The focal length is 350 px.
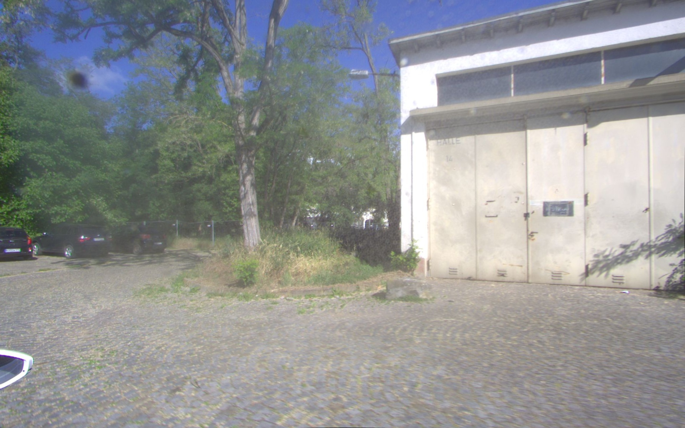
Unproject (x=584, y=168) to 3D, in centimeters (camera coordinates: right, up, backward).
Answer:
(507, 105, -734)

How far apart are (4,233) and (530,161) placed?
66.2 feet

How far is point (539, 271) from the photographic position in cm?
761

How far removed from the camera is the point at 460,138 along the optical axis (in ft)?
27.3

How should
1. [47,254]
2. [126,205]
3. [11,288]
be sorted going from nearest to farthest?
[11,288], [47,254], [126,205]

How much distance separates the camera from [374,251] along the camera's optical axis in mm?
11981

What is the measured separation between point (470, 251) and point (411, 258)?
137cm

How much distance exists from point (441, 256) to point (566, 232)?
2.63 m

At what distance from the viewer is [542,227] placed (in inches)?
300

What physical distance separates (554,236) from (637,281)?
5.43 feet

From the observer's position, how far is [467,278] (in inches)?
323

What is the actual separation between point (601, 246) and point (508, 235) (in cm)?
173

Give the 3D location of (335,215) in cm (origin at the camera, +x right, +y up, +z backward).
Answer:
(-85, 51, -4177)

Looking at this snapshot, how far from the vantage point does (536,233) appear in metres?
7.61

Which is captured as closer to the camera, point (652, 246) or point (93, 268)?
point (652, 246)

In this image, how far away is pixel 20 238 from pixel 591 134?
69.4ft

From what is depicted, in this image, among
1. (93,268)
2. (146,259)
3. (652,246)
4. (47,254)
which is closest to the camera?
(652,246)

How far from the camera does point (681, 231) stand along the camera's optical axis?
670 cm

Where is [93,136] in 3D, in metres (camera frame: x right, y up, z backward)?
(-16.16, 5.21, -22.66)

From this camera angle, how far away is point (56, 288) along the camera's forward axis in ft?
28.4

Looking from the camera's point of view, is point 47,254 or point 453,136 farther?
point 47,254

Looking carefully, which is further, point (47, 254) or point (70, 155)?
point (70, 155)

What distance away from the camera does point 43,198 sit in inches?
829
